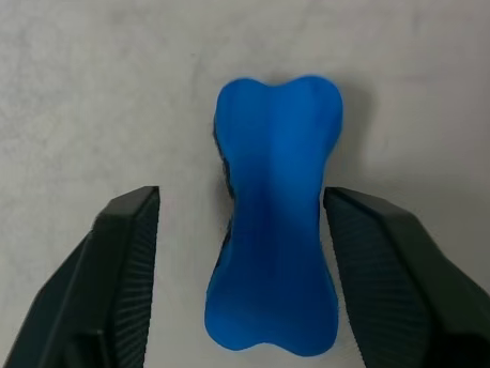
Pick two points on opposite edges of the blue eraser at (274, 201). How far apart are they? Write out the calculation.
True size ≈ 6.4 cm
Opposite edges: (271, 343), (277, 86)
Apparent size = √((277 − 271)² + (343 − 86)²) = 257 px
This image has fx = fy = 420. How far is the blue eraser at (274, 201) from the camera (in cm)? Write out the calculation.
Depth = focal length × true size ÷ apparent size = 420 × 6.4 ÷ 257 = 10.5 cm
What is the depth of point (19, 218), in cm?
13.6
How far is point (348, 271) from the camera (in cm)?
9.0
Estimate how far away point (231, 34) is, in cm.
13.4
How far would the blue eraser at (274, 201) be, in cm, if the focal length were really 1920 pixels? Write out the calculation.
Depth = focal length × true size ÷ apparent size = 1920 × 6.4 ÷ 257 = 47.8 cm
